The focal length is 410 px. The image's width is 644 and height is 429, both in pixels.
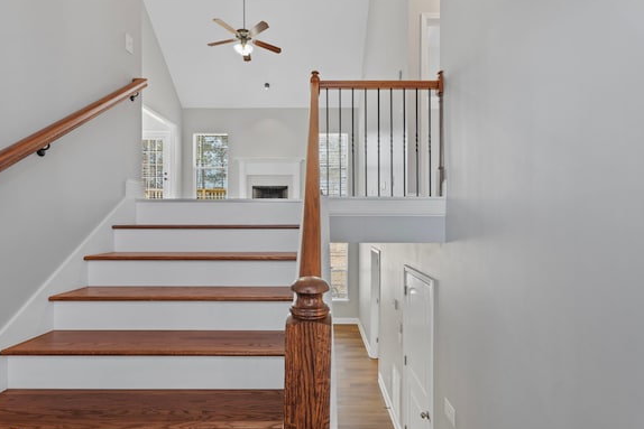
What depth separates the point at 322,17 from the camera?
736 centimetres

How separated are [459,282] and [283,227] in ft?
4.09

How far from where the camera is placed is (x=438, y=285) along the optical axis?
3268mm

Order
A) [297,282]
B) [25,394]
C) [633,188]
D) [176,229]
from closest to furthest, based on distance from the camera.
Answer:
[297,282] → [633,188] → [25,394] → [176,229]

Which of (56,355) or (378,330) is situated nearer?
(56,355)

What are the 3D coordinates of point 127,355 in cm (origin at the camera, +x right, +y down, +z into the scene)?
(-80, 58, 166)

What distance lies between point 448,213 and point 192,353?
2061 millimetres

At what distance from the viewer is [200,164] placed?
890cm

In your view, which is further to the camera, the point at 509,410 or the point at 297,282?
the point at 509,410

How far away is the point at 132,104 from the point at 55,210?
46.6 inches

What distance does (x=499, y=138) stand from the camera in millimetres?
2151

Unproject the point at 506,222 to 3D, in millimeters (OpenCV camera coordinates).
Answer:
(930, 40, 2077)

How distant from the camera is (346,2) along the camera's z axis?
7.21 meters

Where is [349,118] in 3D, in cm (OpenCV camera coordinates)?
(61, -213, 905)

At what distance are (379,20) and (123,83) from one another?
4508 mm

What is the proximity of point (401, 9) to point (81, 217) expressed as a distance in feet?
12.9

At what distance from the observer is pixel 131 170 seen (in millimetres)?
2910

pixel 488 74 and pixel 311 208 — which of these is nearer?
pixel 311 208

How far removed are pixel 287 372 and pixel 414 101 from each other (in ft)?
13.2

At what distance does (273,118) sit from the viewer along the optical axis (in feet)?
29.2

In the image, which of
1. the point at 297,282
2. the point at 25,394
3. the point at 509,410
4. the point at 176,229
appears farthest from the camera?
the point at 176,229

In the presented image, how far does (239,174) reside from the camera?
8889mm

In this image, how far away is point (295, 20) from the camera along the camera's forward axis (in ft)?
24.1
